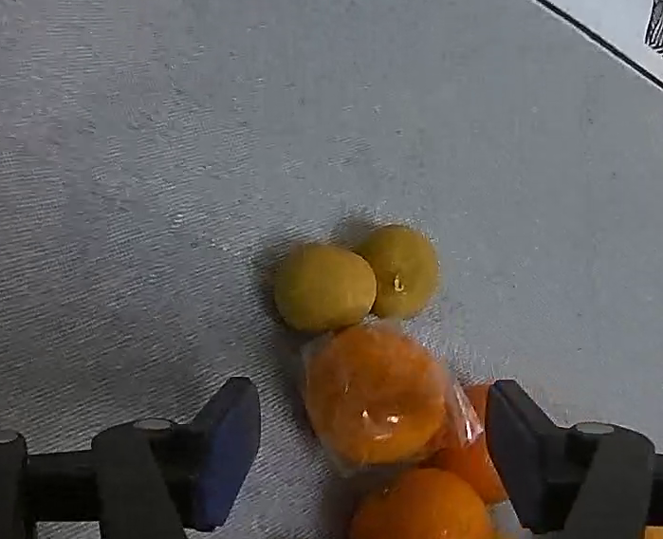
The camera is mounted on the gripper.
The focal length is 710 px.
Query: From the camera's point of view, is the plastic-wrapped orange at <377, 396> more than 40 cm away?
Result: no
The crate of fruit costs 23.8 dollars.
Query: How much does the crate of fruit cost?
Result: The crate of fruit costs 23.8 dollars.
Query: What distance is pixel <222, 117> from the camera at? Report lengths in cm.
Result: approx. 22.4 cm
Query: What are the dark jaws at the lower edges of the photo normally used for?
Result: Gripping and picking up objects
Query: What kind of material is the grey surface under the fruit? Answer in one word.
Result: Fabric
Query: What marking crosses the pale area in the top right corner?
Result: A dark diagonal line runs along the edge of the pale area.
